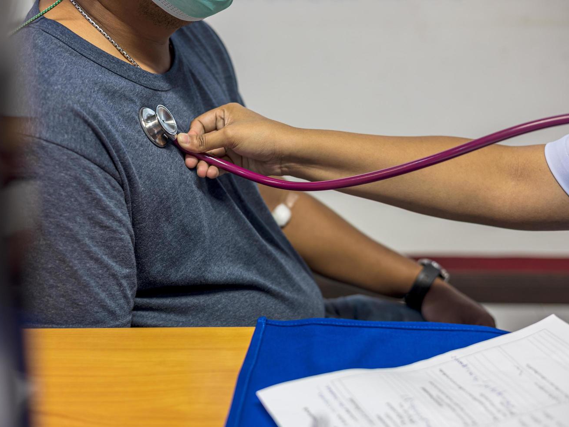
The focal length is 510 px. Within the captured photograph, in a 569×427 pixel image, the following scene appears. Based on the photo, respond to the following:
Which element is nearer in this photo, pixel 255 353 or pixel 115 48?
pixel 255 353

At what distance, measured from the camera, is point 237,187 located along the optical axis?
916 mm

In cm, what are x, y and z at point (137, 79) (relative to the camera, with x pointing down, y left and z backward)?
(-20, 22, -76)

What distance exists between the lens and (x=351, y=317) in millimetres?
1083

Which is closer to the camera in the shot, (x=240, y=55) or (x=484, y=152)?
(x=484, y=152)

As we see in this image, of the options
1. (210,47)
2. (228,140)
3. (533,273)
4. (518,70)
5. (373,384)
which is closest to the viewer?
(373,384)

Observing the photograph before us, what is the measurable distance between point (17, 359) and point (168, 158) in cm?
51

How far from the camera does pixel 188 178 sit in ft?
2.55

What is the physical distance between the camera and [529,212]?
82 cm

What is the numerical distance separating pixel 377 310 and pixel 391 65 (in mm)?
1010

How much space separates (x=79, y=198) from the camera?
2.04ft

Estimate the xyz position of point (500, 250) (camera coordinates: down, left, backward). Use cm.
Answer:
(13, -78, -187)

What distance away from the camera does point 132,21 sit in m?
0.79

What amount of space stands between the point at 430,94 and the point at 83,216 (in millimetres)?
1450

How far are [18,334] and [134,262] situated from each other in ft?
1.39

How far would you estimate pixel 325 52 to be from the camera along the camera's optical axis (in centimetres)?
178

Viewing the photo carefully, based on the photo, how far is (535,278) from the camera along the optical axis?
146cm

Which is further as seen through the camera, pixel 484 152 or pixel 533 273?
pixel 533 273

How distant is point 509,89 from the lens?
1792 mm

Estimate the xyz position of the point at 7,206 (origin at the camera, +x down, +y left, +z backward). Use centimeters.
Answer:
(0, 14, -26)

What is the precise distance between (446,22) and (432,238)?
75 centimetres

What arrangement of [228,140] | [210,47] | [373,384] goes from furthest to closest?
[210,47], [228,140], [373,384]

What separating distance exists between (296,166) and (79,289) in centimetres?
38
